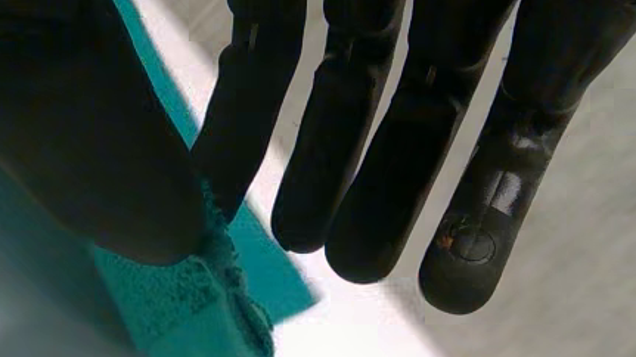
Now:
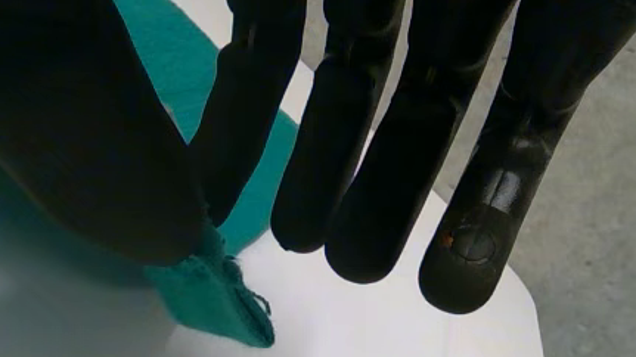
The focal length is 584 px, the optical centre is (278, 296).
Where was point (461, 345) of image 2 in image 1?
out of view
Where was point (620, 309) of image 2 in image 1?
out of view
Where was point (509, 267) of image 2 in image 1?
out of view
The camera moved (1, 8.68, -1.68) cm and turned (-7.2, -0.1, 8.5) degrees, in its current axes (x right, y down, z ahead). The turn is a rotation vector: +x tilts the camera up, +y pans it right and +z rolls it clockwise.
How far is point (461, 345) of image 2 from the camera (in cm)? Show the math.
Match in image 1: out of view, so can't triangulate
Depth by eye ≈ 42.3 cm
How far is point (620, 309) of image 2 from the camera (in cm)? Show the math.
Match in image 1: out of view, so can't triangulate
Depth by eye ≈ 67.8 cm
